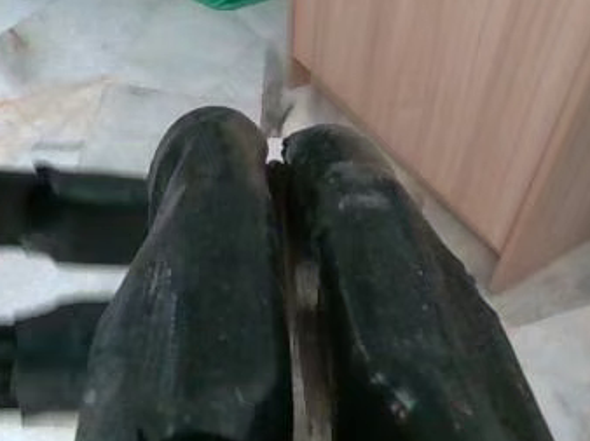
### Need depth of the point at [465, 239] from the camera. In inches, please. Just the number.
47.4

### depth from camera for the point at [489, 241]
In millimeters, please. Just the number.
1091

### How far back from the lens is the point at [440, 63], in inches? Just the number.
39.4

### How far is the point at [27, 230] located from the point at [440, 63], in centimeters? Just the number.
88.8

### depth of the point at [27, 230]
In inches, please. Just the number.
7.4

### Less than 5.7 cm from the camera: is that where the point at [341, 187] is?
no

